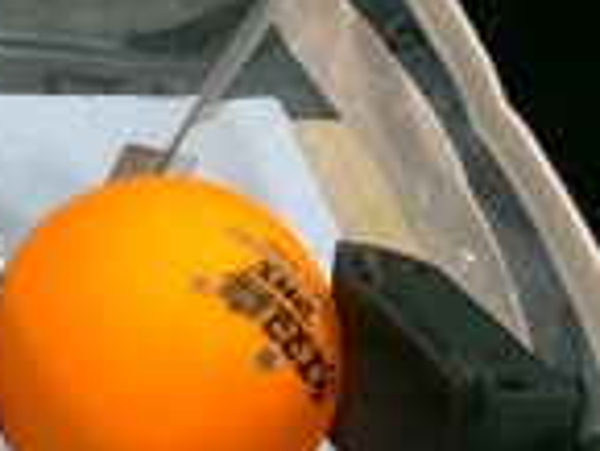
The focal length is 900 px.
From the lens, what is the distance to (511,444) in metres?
0.078

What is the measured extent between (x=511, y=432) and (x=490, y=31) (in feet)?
4.935

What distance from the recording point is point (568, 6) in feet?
4.804

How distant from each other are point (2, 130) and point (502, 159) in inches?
10.29

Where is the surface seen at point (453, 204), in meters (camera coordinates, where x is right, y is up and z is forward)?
(0.040, 0.005, 0.268)

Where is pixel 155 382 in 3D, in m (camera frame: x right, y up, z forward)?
(-0.014, -0.015, 0.084)

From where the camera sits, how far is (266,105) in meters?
0.516

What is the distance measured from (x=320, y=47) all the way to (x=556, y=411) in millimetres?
224

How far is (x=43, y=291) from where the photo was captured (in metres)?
0.088

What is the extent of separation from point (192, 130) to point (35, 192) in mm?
87

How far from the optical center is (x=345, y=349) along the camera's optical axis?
0.099 metres

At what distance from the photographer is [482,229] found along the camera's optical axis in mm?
261

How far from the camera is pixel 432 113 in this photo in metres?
0.268

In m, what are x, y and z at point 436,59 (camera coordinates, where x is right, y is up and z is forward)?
(0.035, 0.044, 0.260)

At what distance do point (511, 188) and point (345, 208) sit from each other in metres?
0.267

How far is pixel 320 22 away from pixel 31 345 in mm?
216

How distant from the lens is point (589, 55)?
1506 millimetres

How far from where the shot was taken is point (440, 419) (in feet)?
0.263
